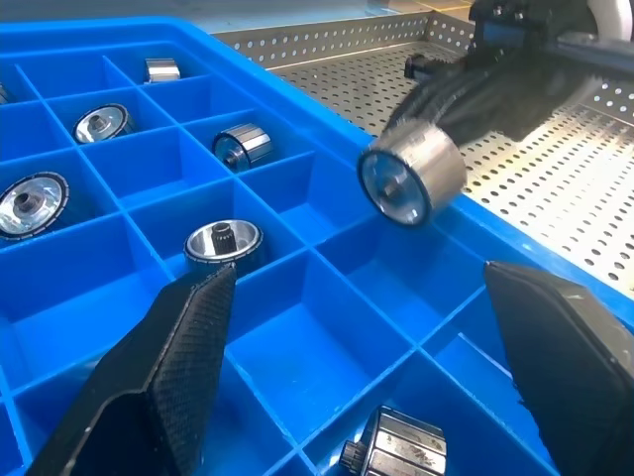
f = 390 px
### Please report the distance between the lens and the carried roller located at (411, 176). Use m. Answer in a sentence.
The carried roller located at (411, 176) is at a depth of 0.136 metres.

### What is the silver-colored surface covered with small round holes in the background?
It is a perforated metal tray or panel.

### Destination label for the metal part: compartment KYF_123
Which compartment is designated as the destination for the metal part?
Compartment KYF_123

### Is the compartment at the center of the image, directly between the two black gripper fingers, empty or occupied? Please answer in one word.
Empty

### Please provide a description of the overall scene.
A blue tray divided into compartments holds several cylindrical metal parts, while many of its compartments have nothing in them. Two black gripper fingers extend into the foreground, and another dark mechanism at the upper right holds a similar metal part above the tray. A perforated metal surface is visible in the background.

